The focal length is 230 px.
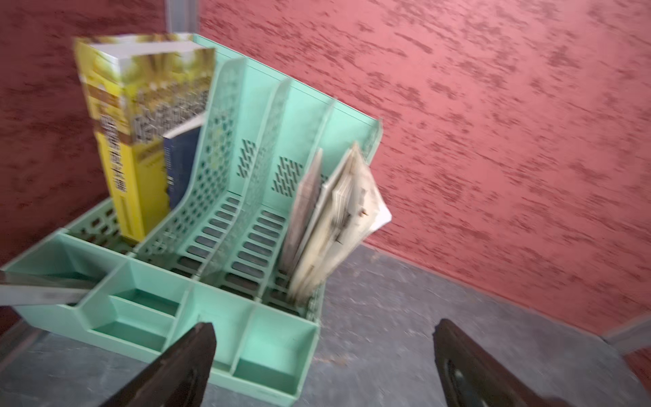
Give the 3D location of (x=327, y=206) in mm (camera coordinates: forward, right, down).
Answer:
(264, 5, 5)

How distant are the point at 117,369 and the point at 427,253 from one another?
0.599 metres

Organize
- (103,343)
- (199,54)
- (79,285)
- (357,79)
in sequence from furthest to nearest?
(357,79) > (199,54) > (103,343) > (79,285)

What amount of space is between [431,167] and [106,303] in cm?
52.9

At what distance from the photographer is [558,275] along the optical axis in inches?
21.71

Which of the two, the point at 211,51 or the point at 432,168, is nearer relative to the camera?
the point at 211,51

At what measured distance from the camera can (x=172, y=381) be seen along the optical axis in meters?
0.071

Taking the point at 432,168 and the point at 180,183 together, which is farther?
the point at 432,168

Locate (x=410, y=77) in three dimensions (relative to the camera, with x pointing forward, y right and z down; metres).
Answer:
(0.376, 0.144, -0.191)

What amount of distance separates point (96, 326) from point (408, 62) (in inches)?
20.80

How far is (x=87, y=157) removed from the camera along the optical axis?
0.309 m

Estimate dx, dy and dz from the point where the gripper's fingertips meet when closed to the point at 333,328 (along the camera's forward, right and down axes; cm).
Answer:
(28.7, 1.7, 14.9)

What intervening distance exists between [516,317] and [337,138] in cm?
59.1

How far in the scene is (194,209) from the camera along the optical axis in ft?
1.289

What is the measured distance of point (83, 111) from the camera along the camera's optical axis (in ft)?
0.932

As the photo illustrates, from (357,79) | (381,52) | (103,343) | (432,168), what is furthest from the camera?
(432,168)

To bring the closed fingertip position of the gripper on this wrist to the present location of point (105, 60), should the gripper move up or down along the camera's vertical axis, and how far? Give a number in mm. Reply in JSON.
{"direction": "up", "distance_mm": 173}

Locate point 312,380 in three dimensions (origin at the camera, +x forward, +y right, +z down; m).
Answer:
(0.320, -0.015, 0.234)

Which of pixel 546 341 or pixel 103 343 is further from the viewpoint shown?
pixel 546 341

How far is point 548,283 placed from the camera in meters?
0.570

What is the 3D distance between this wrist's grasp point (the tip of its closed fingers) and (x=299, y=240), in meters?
0.274

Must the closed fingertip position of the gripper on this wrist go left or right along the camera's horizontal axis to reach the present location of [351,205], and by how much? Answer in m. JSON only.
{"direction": "right", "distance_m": 0.032}

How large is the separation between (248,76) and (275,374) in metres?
0.421

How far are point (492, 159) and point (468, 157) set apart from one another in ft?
0.143

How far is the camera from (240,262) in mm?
404

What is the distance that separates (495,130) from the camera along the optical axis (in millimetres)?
399

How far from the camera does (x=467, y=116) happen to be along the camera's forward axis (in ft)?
1.294
